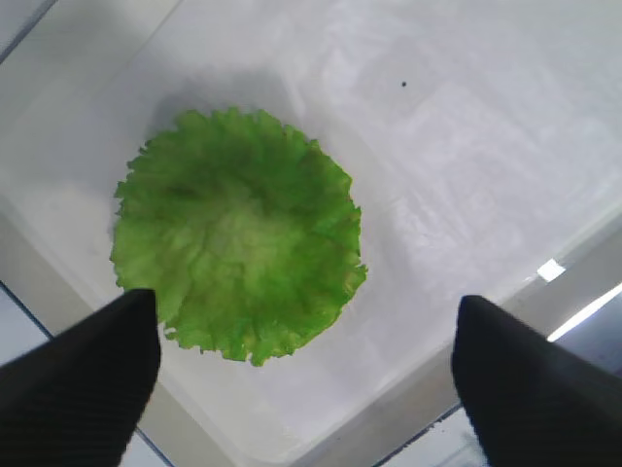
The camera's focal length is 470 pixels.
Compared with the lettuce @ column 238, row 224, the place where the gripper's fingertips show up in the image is lower.
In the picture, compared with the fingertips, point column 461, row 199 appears higher.
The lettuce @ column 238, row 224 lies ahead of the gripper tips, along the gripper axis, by 9.8cm.
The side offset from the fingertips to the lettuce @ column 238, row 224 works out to 3.4cm left.
